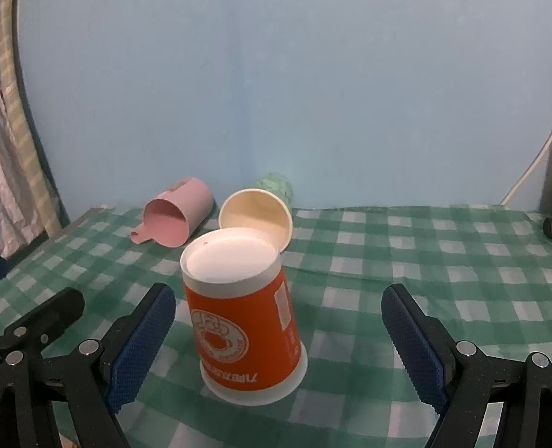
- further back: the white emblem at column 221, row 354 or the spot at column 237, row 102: The spot at column 237, row 102
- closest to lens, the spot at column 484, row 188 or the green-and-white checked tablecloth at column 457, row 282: The green-and-white checked tablecloth at column 457, row 282
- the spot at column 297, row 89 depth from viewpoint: 36.8 centimeters
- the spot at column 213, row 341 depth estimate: 15.7 centimeters
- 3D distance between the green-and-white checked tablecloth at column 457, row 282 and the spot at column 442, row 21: 33.4 centimeters
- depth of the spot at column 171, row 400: 17.9 centimeters
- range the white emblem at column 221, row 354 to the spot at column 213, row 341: 1.0 centimeters
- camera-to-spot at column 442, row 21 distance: 27.4 centimeters
